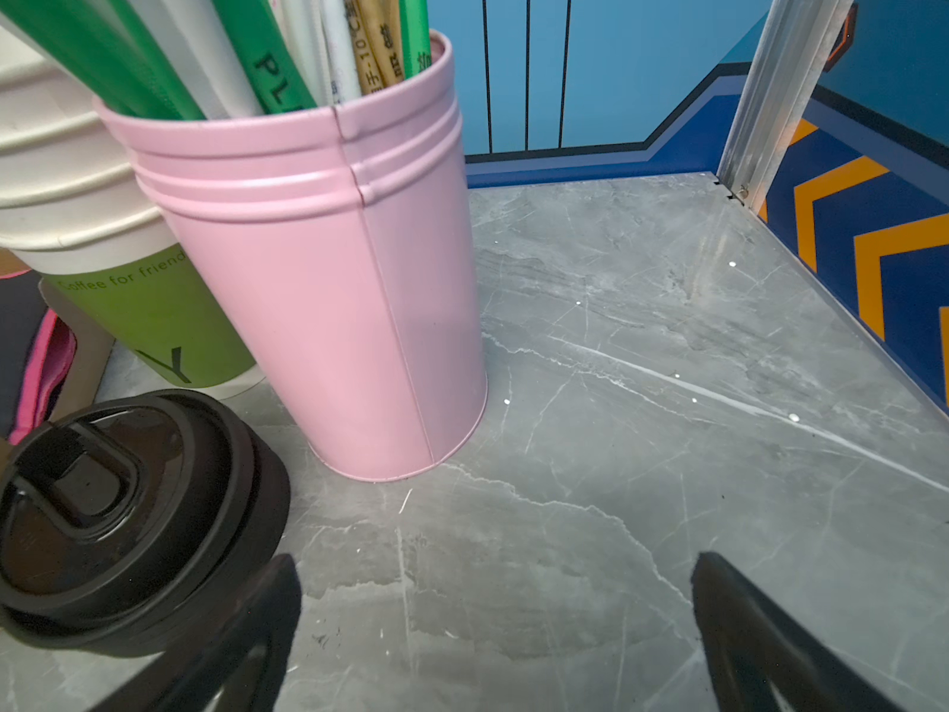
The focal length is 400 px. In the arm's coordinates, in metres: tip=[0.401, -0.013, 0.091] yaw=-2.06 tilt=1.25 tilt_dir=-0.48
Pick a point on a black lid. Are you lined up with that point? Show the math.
Black lid: at (124, 524)
Spot straight below the gripper: (506, 651)
Error right in the image ≈ -0.135 m
Error up in the image ≈ 0.027 m
Image right, in the arm's axes = (cos(yaw), sin(yaw)) = (cos(-2.06), sin(-2.06)) = (-0.470, -0.883)
Image up, in the arm's axes = (-sin(yaw), cos(yaw)) = (0.883, -0.470)
Move = error right * image right + error up * image up = -0.135 * (-0.470, -0.883) + 0.027 * (0.883, -0.470) = (0.087, 0.107) m
Target = tip + move = (0.401, -0.013) + (0.087, 0.107) = (0.488, 0.094) m
Distance to move = sqrt(0.087^2 + 0.107^2) = 0.138 m
Lined up (within 0.02 m)? 0.138 >= 0.02, so no
